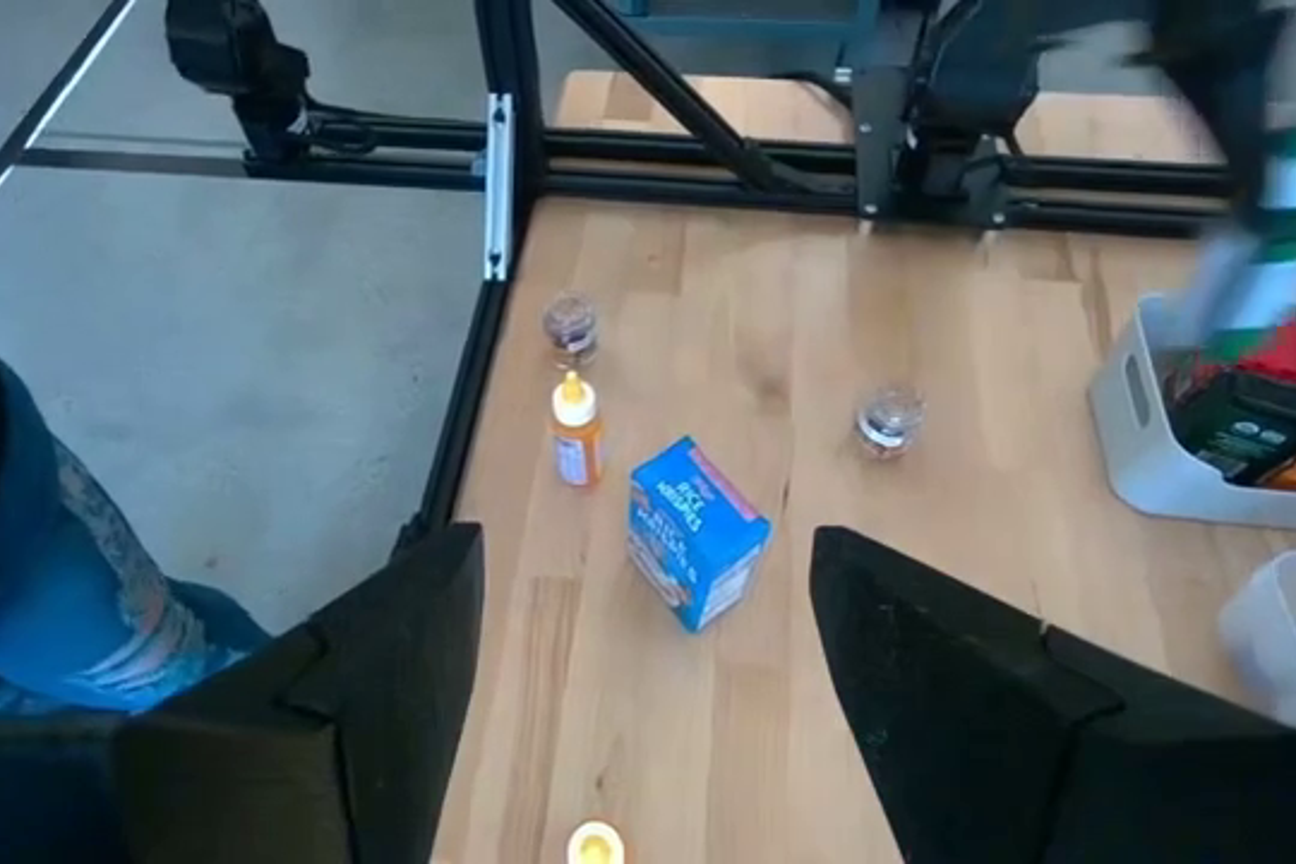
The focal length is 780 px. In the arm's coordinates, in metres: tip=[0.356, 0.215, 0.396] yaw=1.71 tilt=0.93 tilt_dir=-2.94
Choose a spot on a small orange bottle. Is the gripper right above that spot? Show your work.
Small orange bottle: pixel (574, 433)
Where the gripper would land: (656, 833)
Offset right in the picture ~ -0.043 m
Offset up in the picture ~ 0.229 m
Picture right, in the arm's axes = (cos(yaw), sin(yaw)) = (cos(1.71), sin(1.71)) = (-0.139, 0.990)
Picture up, in the arm's axes = (-sin(yaw), cos(yaw)) = (-0.990, -0.139)
Move = offset right * picture right + offset up * picture up = -0.043 * (-0.139, 0.990) + 0.229 * (-0.990, -0.139) = (-0.221, -0.074) m
Goal = tip + move = (0.356, 0.215) + (-0.221, -0.074) = (0.135, 0.141) m
Distance to move = sqrt((-0.221)**2 + (-0.074)**2) = 0.233 m
Lined up (within 0.02 m)? 0.233 >= 0.02, so no
